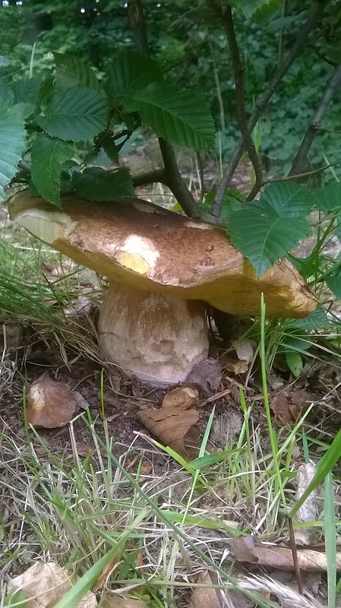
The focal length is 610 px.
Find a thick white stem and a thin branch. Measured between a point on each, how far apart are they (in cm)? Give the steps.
Thick white stem: at (153, 334), depth ≈ 45.5 cm
Thin branch: at (241, 94), depth ≈ 41.6 cm
Difference in the image plane ≈ 17.6 cm
Depth difference = 45.5 - 41.6 = 3.9 cm
Total distance = √(difference in the image plane² + depth difference²) = √(17.6² + 3.9²) = 18.0 cm
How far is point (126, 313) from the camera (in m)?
0.461
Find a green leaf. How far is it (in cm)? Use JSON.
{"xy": [175, 115], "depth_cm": 36.7}
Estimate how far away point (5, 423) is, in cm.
40.9
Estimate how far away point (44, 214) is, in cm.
38.0
